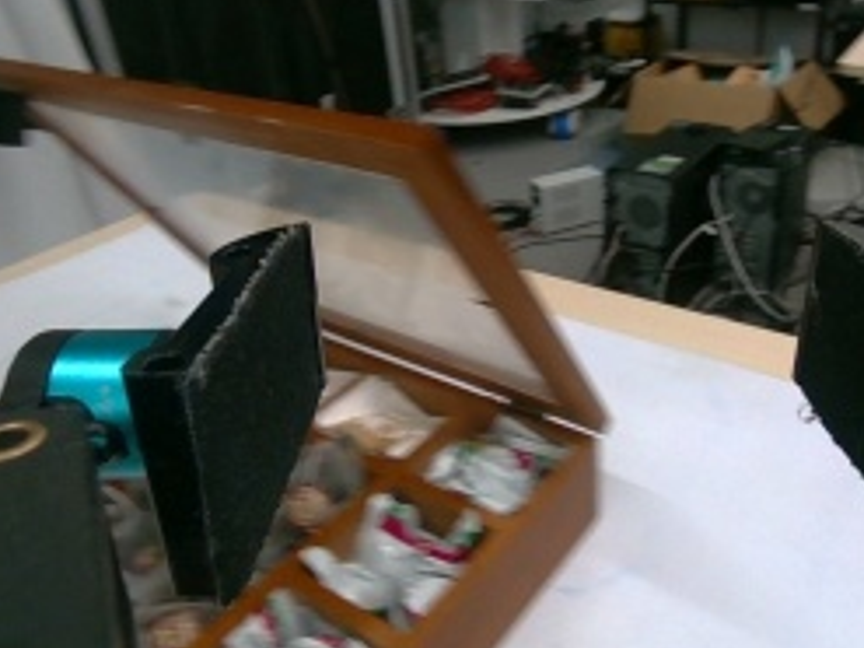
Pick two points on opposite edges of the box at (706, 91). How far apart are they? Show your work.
True size ≈ 67.7 cm
Edges: (630, 95), (832, 87)
Size in pixels = √((832 − 630)² + (95 − 87)²) = 202 px
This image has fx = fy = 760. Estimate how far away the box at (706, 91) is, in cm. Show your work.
Depth = focal length × true size / size in pixels = 760 × 67.7 / 202 = 254.7 cm
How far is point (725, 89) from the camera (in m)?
2.385
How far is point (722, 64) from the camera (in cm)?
267.1
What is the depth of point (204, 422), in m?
0.074
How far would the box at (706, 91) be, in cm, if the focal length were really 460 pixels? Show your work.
Depth = focal length × true size / size in pixels = 460 × 67.7 / 202 = 154.2 cm
